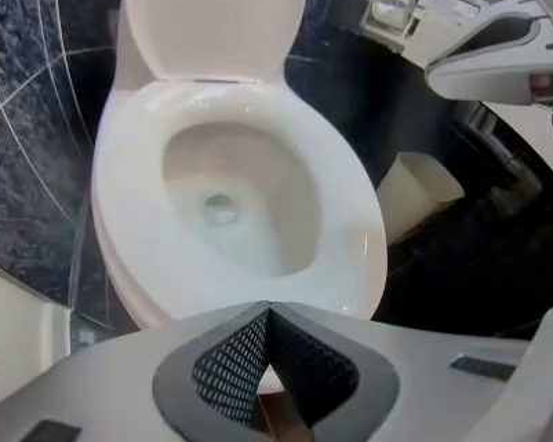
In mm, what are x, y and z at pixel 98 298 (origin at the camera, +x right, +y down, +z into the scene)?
(-504, 238, 476)

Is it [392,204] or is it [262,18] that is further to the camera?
[392,204]

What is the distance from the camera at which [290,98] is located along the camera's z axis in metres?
0.410

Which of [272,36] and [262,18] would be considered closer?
[262,18]

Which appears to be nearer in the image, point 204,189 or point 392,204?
point 204,189

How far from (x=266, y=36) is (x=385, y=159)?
74.2 centimetres

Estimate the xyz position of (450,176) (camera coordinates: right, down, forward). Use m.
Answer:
(0.624, -0.142, 0.619)

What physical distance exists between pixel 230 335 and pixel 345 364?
4.5cm

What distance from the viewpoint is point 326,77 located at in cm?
71.6

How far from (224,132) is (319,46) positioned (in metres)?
0.573

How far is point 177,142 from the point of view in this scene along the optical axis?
1.068 ft

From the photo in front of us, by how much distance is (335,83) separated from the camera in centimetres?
74.8

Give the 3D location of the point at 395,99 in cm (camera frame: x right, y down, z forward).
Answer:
(50.8, -49.7, 72.6)

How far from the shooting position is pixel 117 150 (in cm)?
20.5

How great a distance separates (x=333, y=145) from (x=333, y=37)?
0.594 meters

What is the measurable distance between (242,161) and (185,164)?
4.76 inches

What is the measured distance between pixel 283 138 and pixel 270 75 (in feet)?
0.586

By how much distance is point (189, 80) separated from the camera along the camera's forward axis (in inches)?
12.66

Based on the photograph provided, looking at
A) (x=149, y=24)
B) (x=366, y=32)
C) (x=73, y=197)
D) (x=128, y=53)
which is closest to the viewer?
(x=149, y=24)

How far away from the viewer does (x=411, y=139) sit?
716 millimetres

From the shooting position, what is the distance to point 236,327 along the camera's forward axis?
8.6 cm

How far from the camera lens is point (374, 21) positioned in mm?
377

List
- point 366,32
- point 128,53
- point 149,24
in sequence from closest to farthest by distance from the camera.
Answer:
1. point 149,24
2. point 128,53
3. point 366,32
